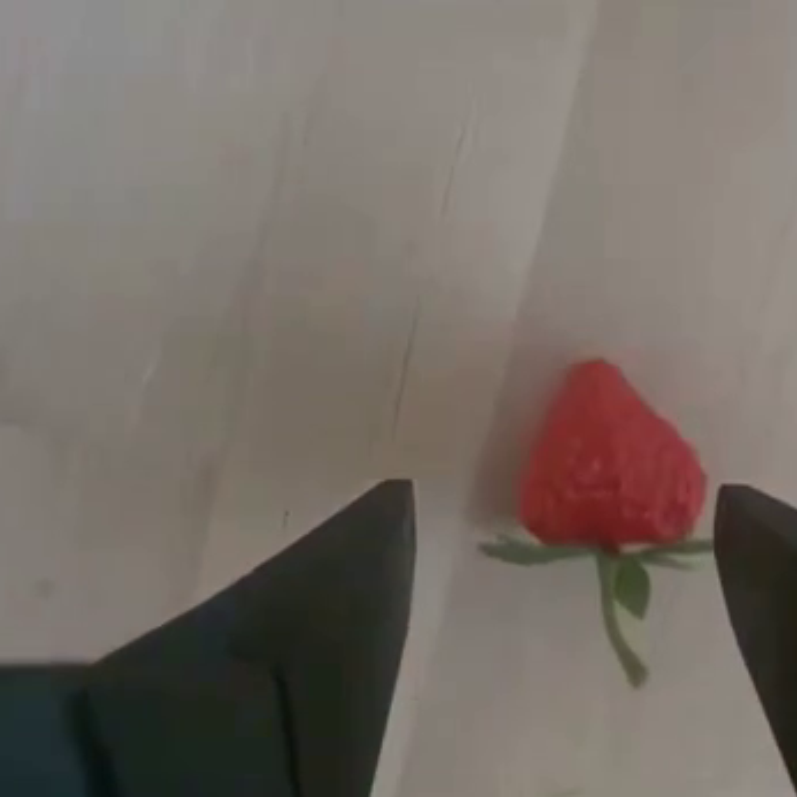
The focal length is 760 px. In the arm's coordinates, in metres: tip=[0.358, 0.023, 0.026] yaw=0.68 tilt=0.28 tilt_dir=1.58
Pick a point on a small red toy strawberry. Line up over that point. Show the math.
Small red toy strawberry: at (611, 457)
Going straight down, the gripper lands at: (521, 491)
Offset right in the picture ≈ 0.014 m
Offset up in the picture ≈ 0.008 m
Picture right, in the arm's axes = (cos(yaw), sin(yaw)) = (cos(0.68), sin(0.68)) = (0.778, 0.629)
Picture up, in the arm's axes = (-sin(yaw), cos(yaw)) = (-0.629, 0.778)
Move = offset right * picture right + offset up * picture up = 0.014 * (0.778, 0.629) + 0.008 * (-0.629, 0.778) = (0.006, 0.015) m
Goal = tip + move = (0.358, 0.023) + (0.006, 0.015) = (0.364, 0.038) m
Length of the move = sqrt(0.006^2 + 0.015^2) = 0.016 m
Already lined up (within 0.02 m)? 0.016 < 0.02, so yes
